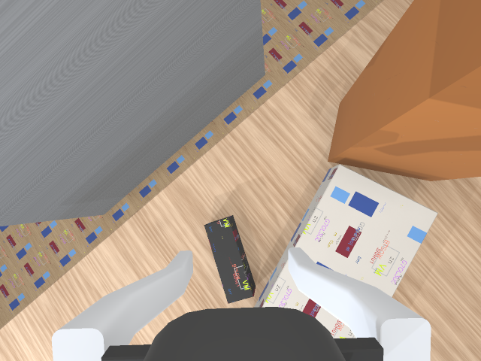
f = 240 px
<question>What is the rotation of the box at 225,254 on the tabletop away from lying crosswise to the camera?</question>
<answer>72 deg.</answer>
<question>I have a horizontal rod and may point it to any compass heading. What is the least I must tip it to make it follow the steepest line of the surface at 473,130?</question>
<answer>90 deg.</answer>
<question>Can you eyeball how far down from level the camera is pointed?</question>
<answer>81 deg.</answer>
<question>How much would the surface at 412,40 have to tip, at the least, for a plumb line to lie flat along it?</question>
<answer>0 deg.</answer>
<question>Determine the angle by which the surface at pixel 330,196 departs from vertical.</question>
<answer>90 deg.</answer>
